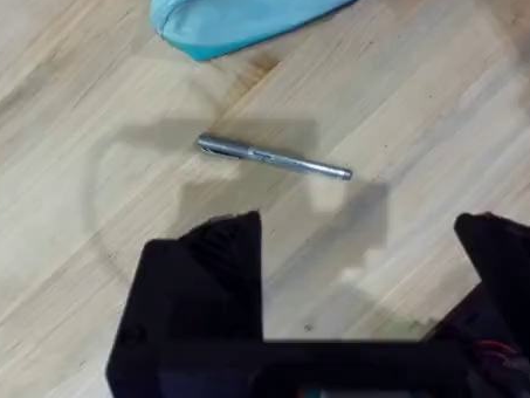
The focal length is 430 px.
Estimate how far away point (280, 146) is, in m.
0.389
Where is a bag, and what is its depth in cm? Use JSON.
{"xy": [243, 12], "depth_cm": 32.6}
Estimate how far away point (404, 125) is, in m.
0.398
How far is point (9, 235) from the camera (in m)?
0.373
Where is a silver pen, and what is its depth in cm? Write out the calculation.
Position in the image: (273, 158)
Edge pixels: (196, 140), (352, 176)
Apparent size = sqrt((352 - 196)^2 + (176 - 140)^2) = 160 px
Real size: about 14.4 cm
Distance from the camera = focal length * real size / apparent size = 430 * 14.4 / 160 = 38.7 cm
